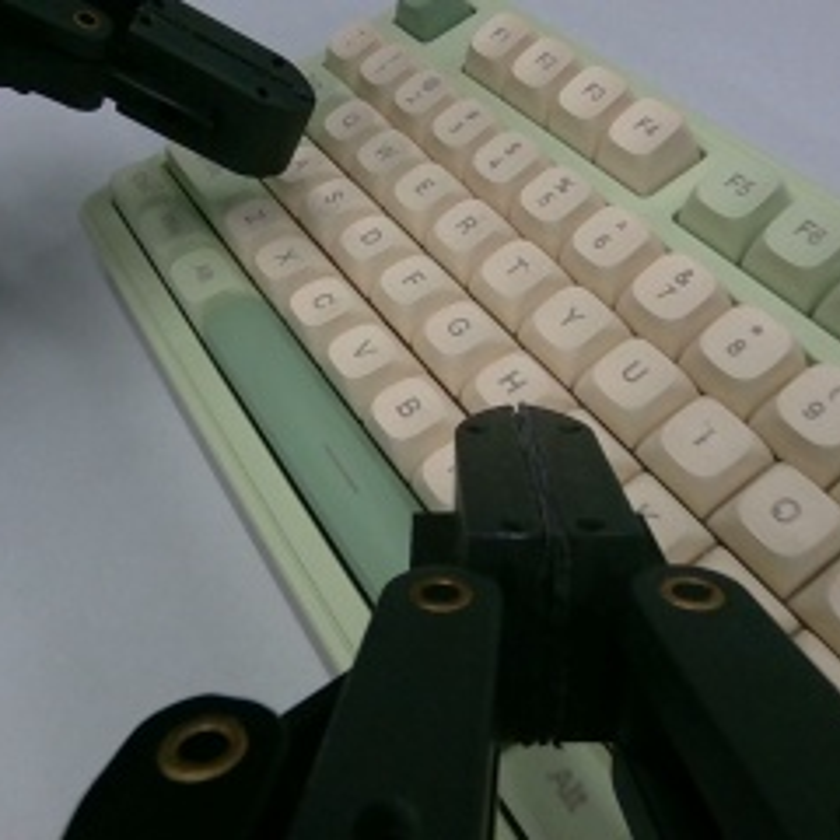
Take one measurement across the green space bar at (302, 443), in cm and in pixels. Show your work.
True span: about 1.7 cm
Edges: (277, 460), (348, 414)
Span in pixels = sqrt((348 - 277)^2 + (460 - 414)^2) = 85 px
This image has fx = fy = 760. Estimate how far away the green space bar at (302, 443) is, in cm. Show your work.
Distance from the camera = focal length * true span / span in pixels = 760 * 1.7 / 85 = 15.2 cm
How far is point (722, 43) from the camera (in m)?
0.250
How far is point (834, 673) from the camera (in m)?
0.115
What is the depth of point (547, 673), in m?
0.074
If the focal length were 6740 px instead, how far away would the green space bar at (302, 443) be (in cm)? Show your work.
Distance from the camera = focal length * true span / span in pixels = 6740 * 1.7 / 85 = 134.8 cm
